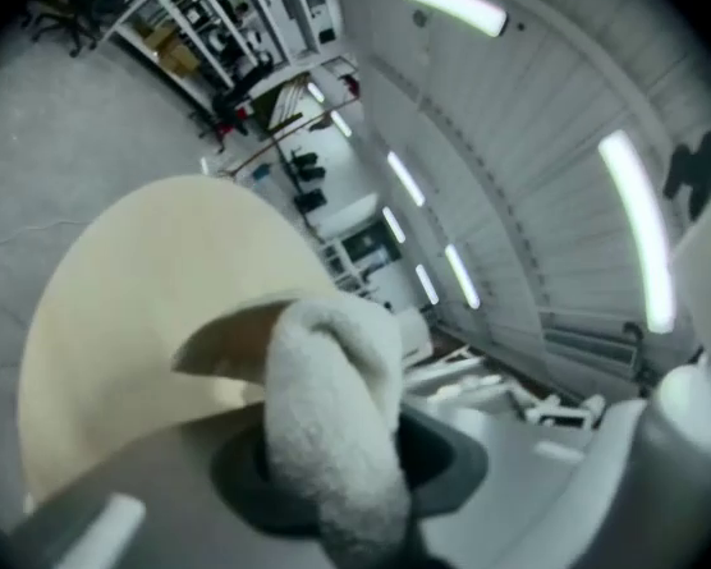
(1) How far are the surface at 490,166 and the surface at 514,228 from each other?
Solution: Around 2.6 ft.
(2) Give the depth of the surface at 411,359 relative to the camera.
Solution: Around 2.1 ft.
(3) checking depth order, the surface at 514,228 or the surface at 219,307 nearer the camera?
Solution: The surface at 219,307.
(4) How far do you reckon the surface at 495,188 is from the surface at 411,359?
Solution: Around 8.1 ft.
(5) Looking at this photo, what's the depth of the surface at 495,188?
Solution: Around 6.4 ft.
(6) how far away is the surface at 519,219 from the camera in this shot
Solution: Around 6.0 ft.
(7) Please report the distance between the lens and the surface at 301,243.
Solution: Around 2.2 ft.
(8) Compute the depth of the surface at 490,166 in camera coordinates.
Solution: Around 6.1 ft.
